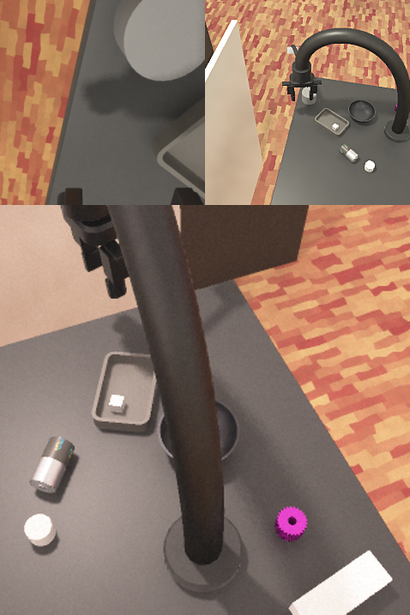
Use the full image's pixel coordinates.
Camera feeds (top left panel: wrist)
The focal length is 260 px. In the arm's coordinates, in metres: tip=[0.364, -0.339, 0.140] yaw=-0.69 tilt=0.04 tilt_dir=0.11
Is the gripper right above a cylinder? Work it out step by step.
Cylinder: at (166, 35)
Where the gripper would land: (105, 115)
Error right in the picture ≈ 0.029 m
Error up in the picture ≈ 0.077 m
Picture right, in the arm's axes = (cos(yaw), sin(yaw)) = (cos(-0.69), sin(-0.69)) = (0.771, -0.637)
Picture up, in the arm's axes = (-sin(yaw), cos(yaw)) = (0.637, 0.771)
Move = error right × picture right + error up × picture up = 0.029 × (0.771, -0.637) + 0.077 × (0.637, 0.771) = (0.071, 0.041) m
Target = tip + move = (0.364, -0.339) + (0.071, 0.041) = (0.435, -0.298) m
Distance to move = √(0.071² + 0.041²) = 0.082 m
Lined up (within 0.02 m)? 0.082 ≥ 0.02, so no
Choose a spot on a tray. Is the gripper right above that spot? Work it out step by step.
Tray: at (204, 149)
Where the gripper would land: (105, 115)
Error right in the picture ≈ 0.099 m
Error up in the picture ≈ -0.040 m
Picture right, in the arm's axes = (cos(yaw), sin(yaw)) = (cos(-0.69), sin(-0.69)) = (0.771, -0.637)
Picture up, in the arm's axes = (-sin(yaw), cos(yaw)) = (0.637, 0.771)
Move = error right × picture right + error up × picture up = 0.099 × (0.771, -0.637) + (-0.040) × (0.637, 0.771) = (0.051, -0.094) m
Target = tip + move = (0.364, -0.339) + (0.051, -0.094) = (0.415, -0.433) m
Distance to move = √(0.051² + (-0.094)²) = 0.107 m
Lined up (within 0.02 m)? 0.107 ≥ 0.02, so no
